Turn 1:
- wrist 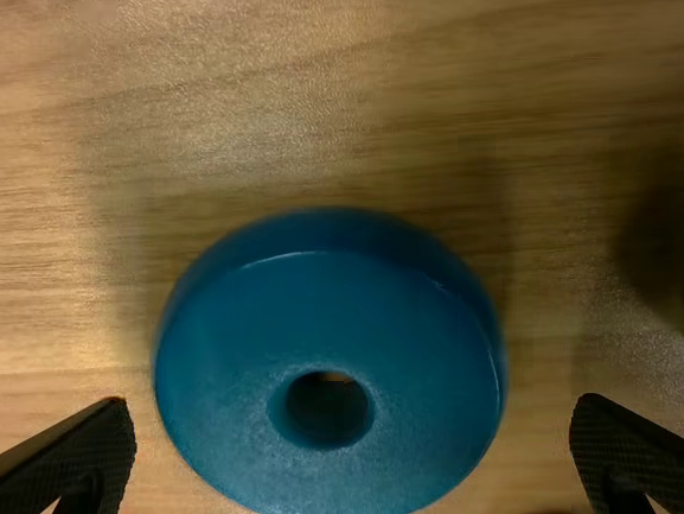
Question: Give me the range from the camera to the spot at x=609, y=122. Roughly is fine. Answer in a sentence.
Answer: The range from the camera to the spot at x=609, y=122 is 77 millimeters.

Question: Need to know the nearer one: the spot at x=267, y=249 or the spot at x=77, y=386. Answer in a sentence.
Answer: Between the spot at x=267, y=249 and the spot at x=77, y=386, the one more in the foreground is the spot at x=267, y=249.

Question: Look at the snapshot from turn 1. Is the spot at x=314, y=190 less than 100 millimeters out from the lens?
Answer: Yes.

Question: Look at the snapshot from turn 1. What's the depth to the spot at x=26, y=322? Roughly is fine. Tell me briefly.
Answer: The depth at the spot at x=26, y=322 is 98 millimeters.

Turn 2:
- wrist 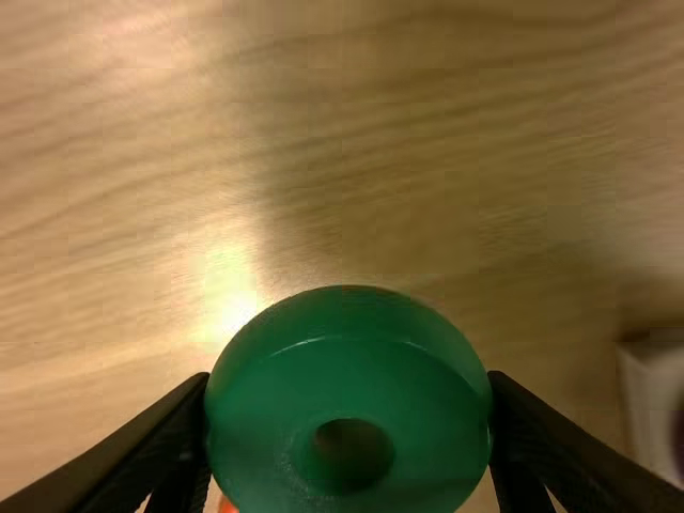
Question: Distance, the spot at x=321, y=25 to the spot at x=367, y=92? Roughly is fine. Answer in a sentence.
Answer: The direct distance between the spot at x=321, y=25 and the spot at x=367, y=92 works out to 25 millimeters.

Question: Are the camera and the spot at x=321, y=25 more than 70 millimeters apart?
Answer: Yes.

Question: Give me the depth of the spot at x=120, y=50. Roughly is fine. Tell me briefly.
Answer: The spot at x=120, y=50 sits 131 millimeters from the camera.

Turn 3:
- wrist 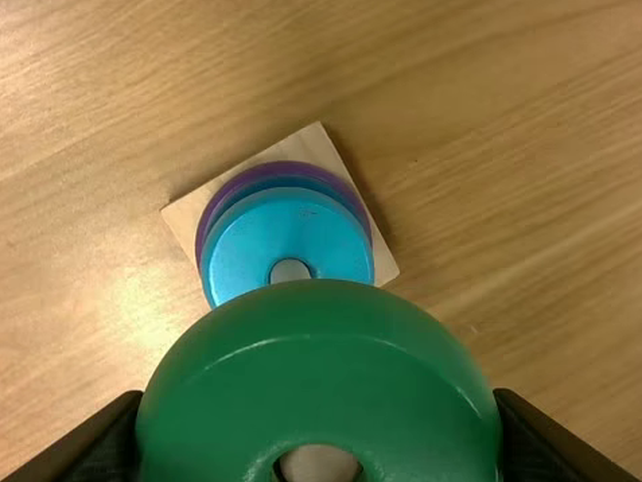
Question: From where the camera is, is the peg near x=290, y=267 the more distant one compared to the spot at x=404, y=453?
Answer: Yes.

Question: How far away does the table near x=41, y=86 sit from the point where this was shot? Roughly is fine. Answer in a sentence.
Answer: In camera coordinates, the table near x=41, y=86 has a depth of 236 millimeters.

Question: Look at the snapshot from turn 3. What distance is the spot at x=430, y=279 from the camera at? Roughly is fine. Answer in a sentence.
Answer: The spot at x=430, y=279 lies at roughly 279 millimeters from the camera.

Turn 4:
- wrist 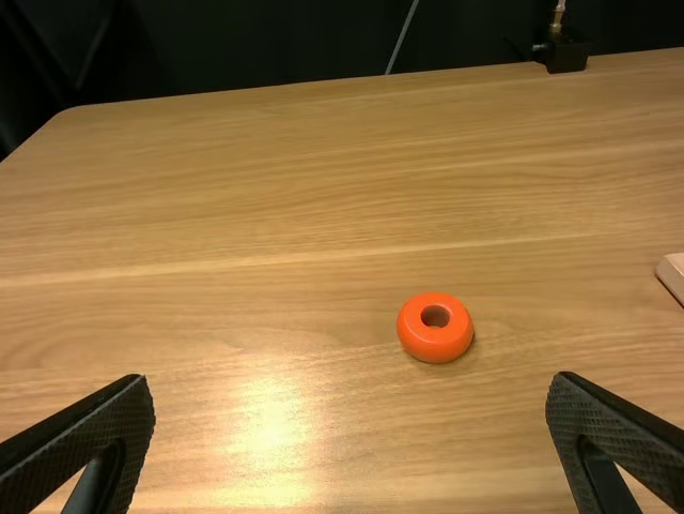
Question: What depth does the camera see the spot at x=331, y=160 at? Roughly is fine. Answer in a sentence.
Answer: Measured from the camera, the spot at x=331, y=160 is 414 millimeters away.

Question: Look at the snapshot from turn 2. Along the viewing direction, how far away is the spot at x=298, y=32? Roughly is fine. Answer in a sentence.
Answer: The spot at x=298, y=32 appears at a camera distance of 132 millimeters.

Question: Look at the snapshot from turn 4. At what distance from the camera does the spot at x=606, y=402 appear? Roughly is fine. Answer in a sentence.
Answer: The distance between the lens and the spot at x=606, y=402 is 70 millimeters.

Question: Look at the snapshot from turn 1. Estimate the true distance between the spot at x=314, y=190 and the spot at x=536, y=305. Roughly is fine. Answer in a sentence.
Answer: From the spot at x=314, y=190 to the spot at x=536, y=305 it is 49 millimeters.

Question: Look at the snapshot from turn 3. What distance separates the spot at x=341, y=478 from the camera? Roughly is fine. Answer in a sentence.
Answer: The camera sees the spot at x=341, y=478 at a depth of 78 millimeters.

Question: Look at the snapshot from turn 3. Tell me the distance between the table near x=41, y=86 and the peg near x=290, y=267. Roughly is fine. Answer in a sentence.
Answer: From the table near x=41, y=86 to the peg near x=290, y=267 it is 151 millimeters.

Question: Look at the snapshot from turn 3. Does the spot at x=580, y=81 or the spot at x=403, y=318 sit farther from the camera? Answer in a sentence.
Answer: Of the pair the spot at x=580, y=81 and the spot at x=403, y=318, the one farther out is the spot at x=580, y=81.

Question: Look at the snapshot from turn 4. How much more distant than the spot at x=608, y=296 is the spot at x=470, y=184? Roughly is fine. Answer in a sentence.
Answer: The extra depth of the spot at x=470, y=184 over the spot at x=608, y=296 is 102 millimeters.

